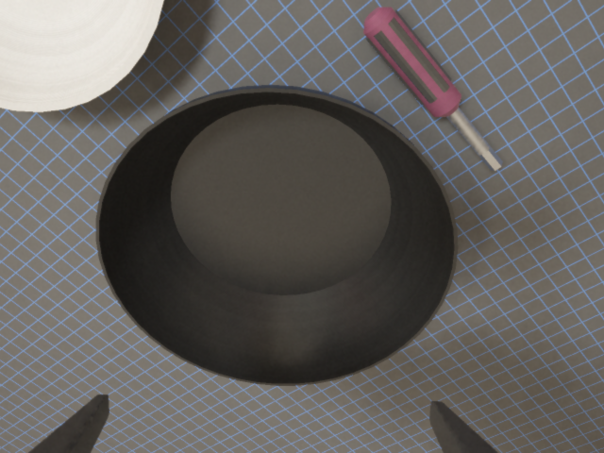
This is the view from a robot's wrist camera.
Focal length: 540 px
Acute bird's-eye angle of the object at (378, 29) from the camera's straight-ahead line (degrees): 45
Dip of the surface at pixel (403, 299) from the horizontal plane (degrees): 66
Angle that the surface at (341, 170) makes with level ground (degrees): 0
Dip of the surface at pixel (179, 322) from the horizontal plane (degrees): 68
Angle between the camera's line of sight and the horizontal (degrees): 57
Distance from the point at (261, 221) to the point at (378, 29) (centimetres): 10
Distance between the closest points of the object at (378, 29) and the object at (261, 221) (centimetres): 2
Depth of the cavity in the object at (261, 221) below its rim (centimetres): 4
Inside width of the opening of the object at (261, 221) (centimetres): 14
